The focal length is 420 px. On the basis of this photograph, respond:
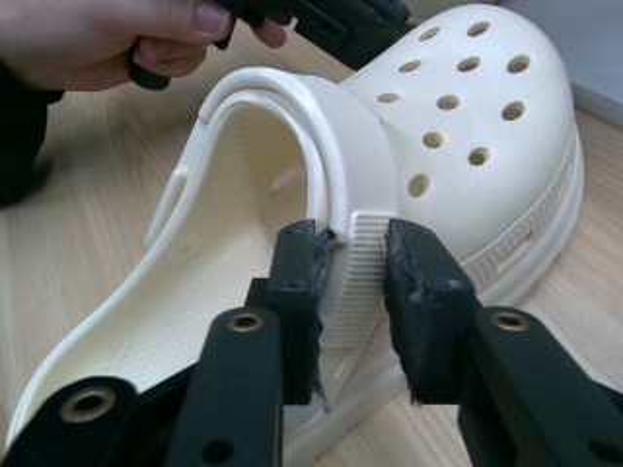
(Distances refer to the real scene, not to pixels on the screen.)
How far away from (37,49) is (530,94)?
0.791 feet

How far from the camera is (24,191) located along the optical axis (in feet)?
0.999

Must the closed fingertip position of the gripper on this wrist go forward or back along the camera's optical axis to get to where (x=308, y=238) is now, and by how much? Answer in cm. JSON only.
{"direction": "back", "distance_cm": 2.2}

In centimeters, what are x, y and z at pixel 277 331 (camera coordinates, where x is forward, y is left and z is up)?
(6.8, 0.5, -1.6)

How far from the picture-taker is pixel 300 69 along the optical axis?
0.949 ft

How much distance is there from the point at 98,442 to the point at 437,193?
10.1cm

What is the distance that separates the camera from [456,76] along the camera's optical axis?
15.2 cm

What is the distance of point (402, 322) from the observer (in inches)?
3.33

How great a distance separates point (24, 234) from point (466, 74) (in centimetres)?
28.1

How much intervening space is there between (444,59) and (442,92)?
0.022m

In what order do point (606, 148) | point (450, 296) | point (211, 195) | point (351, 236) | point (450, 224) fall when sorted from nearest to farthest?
1. point (450, 296)
2. point (351, 236)
3. point (450, 224)
4. point (211, 195)
5. point (606, 148)

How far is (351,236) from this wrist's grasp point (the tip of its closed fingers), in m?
0.022

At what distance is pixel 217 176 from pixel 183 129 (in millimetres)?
152

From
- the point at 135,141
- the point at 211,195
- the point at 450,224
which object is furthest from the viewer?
the point at 135,141

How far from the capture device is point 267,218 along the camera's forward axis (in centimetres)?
18.1

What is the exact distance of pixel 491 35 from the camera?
16.1cm

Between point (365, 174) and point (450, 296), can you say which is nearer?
point (450, 296)

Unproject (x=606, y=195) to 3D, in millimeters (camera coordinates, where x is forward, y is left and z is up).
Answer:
(182, -129, 17)

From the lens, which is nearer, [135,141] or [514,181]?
[514,181]

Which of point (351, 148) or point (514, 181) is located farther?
point (514, 181)

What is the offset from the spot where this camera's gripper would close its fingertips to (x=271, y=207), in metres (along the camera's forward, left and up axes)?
(0.066, 0.027, 0.017)

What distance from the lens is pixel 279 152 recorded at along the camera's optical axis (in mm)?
161

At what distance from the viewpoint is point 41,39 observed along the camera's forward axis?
22.1 cm

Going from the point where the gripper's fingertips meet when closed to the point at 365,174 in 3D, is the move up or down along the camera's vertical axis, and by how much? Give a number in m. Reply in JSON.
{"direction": "up", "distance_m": 0.020}

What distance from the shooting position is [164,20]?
201 mm

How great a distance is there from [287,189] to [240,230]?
0.027 m

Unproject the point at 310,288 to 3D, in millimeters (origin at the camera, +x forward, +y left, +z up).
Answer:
(74, 0, -10)
